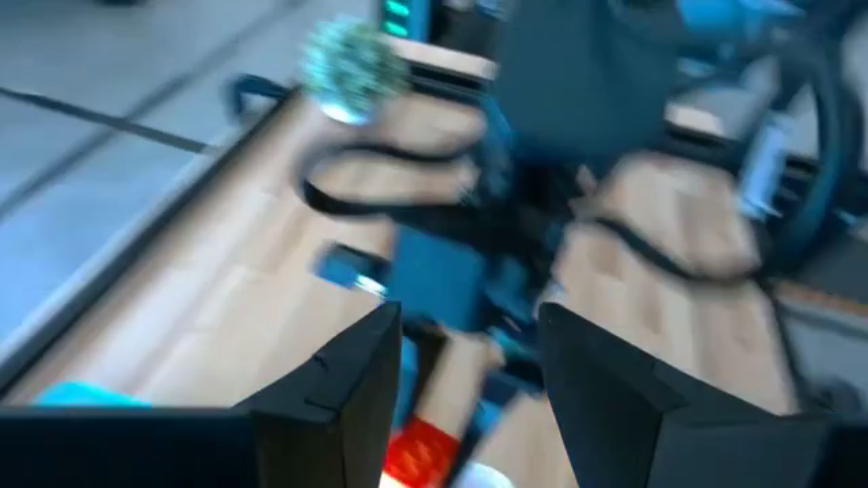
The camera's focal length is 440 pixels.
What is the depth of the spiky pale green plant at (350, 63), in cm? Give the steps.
Actual span ≈ 14.8 cm
Edge pixels: (307, 49), (405, 83)
Span in the image = √((405 − 307)² + (83 − 49)²) = 104 px
Depth = focal length × actual span ÷ span in the image = 440 × 14.8 ÷ 104 = 62.6 cm
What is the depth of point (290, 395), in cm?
6.2
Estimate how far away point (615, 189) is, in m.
0.676
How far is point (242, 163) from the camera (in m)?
0.623
